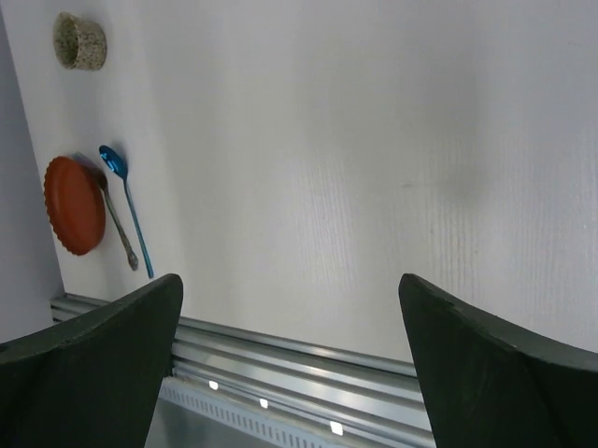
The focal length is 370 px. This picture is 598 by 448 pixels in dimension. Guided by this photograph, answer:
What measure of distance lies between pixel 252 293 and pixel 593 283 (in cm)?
32.9

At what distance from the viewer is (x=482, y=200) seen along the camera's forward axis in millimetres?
286

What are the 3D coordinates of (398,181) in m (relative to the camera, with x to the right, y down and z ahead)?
(0.087, -0.040, 0.319)

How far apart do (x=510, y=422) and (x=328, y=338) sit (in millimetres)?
335

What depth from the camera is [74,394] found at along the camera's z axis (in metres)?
0.076

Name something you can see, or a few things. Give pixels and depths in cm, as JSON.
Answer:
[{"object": "plate", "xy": [75, 205], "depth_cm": 63.0}]

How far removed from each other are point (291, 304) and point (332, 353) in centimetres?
7.0

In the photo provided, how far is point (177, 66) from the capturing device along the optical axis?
1.427 feet

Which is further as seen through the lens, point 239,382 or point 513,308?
point 239,382

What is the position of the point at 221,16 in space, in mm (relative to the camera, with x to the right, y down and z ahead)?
(-82, -223, 384)

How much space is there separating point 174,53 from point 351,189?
0.277m

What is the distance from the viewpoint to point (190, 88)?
431 millimetres

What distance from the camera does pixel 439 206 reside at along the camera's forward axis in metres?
0.305

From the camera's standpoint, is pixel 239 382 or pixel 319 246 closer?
pixel 319 246

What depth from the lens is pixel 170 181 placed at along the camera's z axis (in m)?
0.486

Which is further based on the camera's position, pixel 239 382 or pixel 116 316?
pixel 239 382

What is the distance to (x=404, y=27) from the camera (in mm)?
290

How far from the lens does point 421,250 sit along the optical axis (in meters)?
0.321
